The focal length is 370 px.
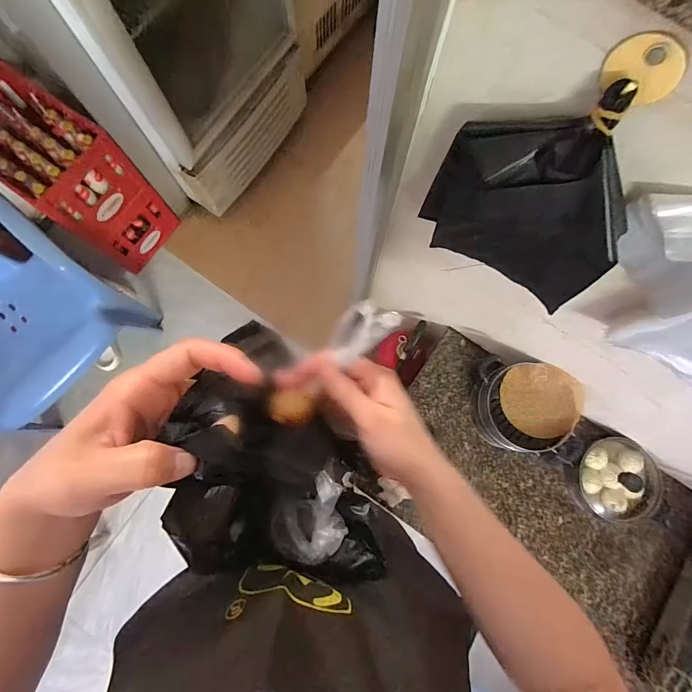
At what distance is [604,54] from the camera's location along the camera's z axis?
0.925ft

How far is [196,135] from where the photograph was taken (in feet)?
3.671

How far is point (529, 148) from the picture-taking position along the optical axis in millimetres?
334

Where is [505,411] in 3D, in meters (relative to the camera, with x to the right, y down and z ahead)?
(0.341, 0.139, 0.794)

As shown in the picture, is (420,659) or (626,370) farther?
(626,370)

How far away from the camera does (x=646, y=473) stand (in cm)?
82.6

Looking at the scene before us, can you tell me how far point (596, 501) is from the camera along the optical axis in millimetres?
838

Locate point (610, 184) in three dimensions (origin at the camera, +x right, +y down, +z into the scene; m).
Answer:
(0.232, -0.142, 0.327)

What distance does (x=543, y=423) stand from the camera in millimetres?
772

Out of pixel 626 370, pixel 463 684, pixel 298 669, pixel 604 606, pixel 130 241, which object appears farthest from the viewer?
pixel 130 241

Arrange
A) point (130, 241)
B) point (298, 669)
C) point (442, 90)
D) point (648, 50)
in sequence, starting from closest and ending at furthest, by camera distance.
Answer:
point (298, 669) → point (648, 50) → point (442, 90) → point (130, 241)

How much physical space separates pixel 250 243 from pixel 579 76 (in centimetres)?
127.9

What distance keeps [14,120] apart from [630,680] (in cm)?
200.2

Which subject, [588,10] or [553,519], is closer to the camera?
[588,10]

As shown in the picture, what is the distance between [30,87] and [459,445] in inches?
59.57

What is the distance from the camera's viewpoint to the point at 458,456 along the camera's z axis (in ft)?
2.866

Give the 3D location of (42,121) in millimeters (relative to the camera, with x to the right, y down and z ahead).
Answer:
(-862, -639, 1060)

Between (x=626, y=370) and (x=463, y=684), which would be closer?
(x=463, y=684)

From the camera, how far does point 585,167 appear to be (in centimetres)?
32.0

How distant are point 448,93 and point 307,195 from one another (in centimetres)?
106.9

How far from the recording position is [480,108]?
1.229 feet

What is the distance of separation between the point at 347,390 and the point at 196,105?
1155 millimetres

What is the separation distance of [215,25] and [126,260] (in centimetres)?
79.1
